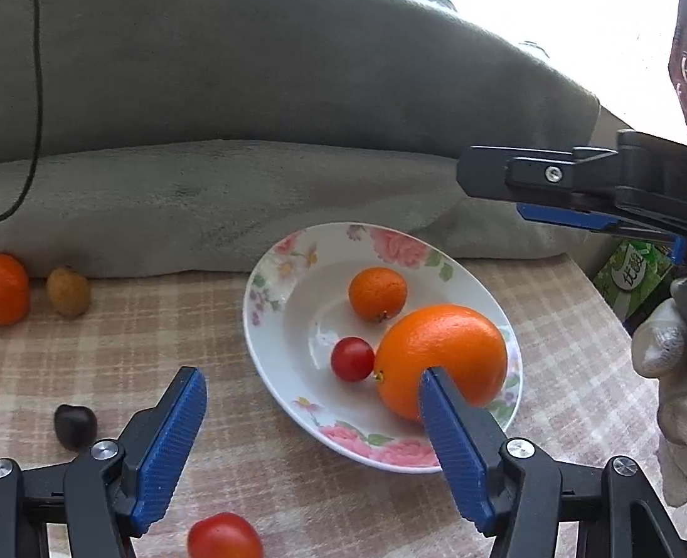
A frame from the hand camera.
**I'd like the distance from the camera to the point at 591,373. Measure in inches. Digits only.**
11.7

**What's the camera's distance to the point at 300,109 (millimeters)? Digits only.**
246

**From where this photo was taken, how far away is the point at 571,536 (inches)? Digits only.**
7.0

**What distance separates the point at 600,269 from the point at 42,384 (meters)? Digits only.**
0.866

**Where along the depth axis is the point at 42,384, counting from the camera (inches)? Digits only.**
6.2

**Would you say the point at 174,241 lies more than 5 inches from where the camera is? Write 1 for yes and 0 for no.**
1

